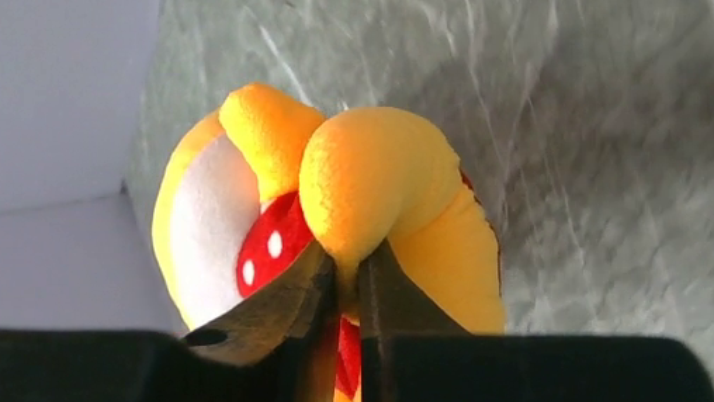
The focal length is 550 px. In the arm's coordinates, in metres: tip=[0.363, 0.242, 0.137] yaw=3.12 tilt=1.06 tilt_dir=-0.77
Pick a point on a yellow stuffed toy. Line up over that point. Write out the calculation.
Yellow stuffed toy: at (269, 177)
Going straight down, the gripper lands at: (606, 173)
Gap right in the picture ≈ -0.046 m
Gap up in the picture ≈ 0.008 m
Picture right, in the arm's axes = (cos(yaw), sin(yaw)) = (cos(3.12), sin(3.12)) = (-1.000, 0.022)
Picture up, in the arm's axes = (-sin(yaw), cos(yaw)) = (-0.022, -1.000)
Move = gap right × picture right + gap up × picture up = -0.046 × (-1.000, 0.022) + 0.008 × (-0.022, -1.000) = (0.046, -0.009) m
Target = tip + move = (0.363, 0.242) + (0.046, -0.009) = (0.409, 0.233) m
Length of the move = √(0.046² + (-0.009)²) = 0.047 m
Lined up already (within 0.02 m)? 0.047 ≥ 0.02, so no
